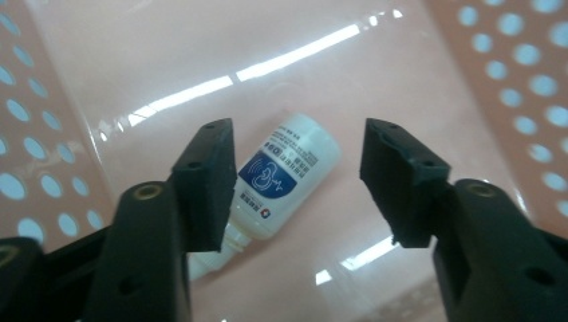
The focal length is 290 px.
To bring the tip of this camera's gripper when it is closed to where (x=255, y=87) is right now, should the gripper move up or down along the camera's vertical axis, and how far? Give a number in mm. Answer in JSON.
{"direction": "up", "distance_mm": 33}

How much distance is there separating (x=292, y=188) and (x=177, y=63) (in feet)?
0.286

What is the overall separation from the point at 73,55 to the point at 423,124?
0.604 feet

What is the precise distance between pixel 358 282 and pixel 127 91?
0.150 meters

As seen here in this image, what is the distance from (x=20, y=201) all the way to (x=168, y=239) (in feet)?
0.207

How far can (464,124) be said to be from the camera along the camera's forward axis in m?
0.158

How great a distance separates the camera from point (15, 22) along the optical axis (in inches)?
5.06

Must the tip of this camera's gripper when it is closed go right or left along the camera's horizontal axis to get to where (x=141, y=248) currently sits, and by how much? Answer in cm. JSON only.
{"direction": "left", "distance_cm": 3.3}

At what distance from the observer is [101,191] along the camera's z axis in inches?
5.19

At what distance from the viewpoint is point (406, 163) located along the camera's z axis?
7.9 centimetres

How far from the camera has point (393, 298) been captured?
148 millimetres

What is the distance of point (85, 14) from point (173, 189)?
12.9 cm

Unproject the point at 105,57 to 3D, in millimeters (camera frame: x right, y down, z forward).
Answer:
(-90, -52, 145)

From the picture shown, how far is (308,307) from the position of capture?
144mm

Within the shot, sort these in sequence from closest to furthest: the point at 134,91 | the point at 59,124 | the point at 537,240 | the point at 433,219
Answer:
the point at 537,240 < the point at 433,219 < the point at 59,124 < the point at 134,91

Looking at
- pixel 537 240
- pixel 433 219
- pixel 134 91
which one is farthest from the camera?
pixel 134 91

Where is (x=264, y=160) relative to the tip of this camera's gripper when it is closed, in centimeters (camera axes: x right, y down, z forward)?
(-1.3, 0.4, 2.1)

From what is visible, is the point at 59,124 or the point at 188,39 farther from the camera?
the point at 188,39

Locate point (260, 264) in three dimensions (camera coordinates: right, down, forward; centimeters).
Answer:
(-1.2, 5.1, 14.3)

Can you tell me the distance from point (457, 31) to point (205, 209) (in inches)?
6.12

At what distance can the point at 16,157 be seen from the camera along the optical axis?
0.095m

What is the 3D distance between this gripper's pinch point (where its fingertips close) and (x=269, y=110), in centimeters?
4.9

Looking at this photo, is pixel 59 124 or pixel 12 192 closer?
pixel 12 192

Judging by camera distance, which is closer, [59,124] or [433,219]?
[433,219]

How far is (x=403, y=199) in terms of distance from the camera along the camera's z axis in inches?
3.21

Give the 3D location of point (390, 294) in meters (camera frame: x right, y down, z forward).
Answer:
(0.054, 0.068, 0.148)

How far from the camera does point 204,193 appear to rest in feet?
0.258
